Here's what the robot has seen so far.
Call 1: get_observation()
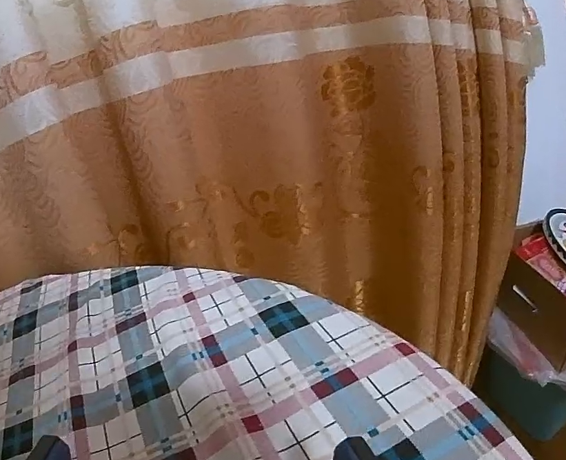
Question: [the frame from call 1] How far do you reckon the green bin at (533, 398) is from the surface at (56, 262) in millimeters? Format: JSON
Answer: {"value_mm": 809}

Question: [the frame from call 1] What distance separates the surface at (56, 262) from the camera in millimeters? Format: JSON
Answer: {"value_mm": 353}

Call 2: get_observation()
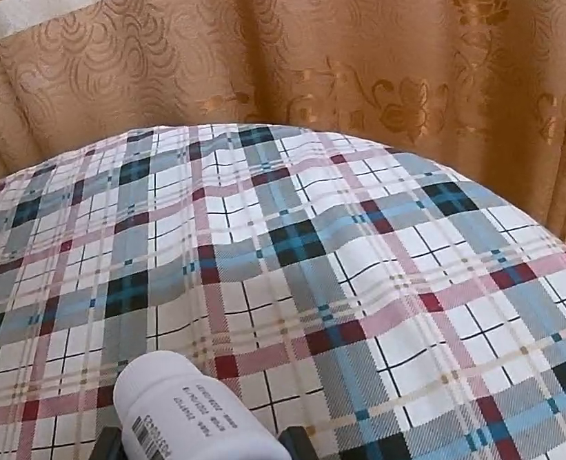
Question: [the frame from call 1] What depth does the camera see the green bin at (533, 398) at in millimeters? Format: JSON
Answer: {"value_mm": 662}

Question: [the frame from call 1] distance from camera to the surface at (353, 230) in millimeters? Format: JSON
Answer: {"value_mm": 617}

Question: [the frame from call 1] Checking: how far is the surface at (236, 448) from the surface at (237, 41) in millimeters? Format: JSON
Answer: {"value_mm": 409}

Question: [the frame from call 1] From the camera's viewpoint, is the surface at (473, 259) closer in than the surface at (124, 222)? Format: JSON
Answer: {"value": false}

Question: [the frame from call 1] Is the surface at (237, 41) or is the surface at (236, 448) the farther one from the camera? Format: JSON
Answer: {"value": "surface at (237, 41)"}

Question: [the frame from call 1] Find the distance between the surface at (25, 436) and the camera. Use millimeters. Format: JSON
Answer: {"value_mm": 172}

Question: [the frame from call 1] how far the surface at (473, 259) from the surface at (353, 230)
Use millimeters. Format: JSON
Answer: {"value_mm": 191}

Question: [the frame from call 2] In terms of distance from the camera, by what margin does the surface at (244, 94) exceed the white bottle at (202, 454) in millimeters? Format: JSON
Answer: {"value_mm": 299}

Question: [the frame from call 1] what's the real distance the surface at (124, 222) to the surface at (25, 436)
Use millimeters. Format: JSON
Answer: {"value_mm": 270}

